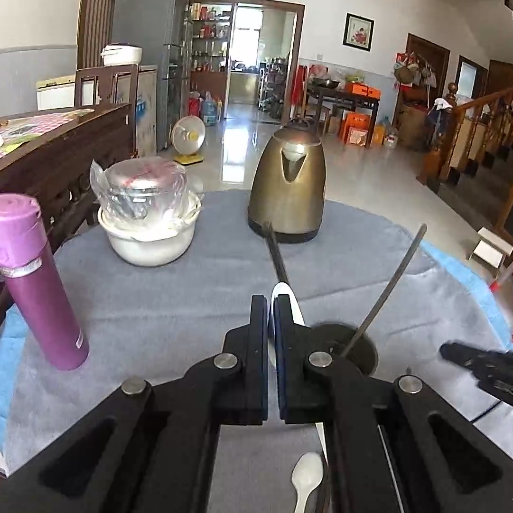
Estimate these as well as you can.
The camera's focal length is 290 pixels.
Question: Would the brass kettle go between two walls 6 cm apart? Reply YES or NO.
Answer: NO.

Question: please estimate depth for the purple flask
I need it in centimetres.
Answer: 20.6 cm.

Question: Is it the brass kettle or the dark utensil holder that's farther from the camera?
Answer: The brass kettle.

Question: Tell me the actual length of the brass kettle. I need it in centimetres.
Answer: 23.6 cm.

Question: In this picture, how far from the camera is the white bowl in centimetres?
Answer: 42.7 cm.

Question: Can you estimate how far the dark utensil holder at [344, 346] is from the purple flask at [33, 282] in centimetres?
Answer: 31.2 cm.

